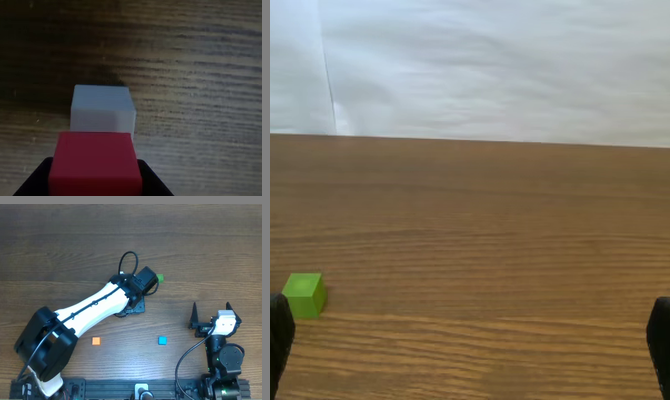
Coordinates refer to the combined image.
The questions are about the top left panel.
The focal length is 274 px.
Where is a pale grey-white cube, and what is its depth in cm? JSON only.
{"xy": [103, 108], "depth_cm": 11.0}
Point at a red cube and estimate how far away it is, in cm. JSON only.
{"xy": [94, 162], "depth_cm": 8.4}
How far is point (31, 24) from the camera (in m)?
0.124
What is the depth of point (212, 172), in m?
0.148
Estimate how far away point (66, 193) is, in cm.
7.9
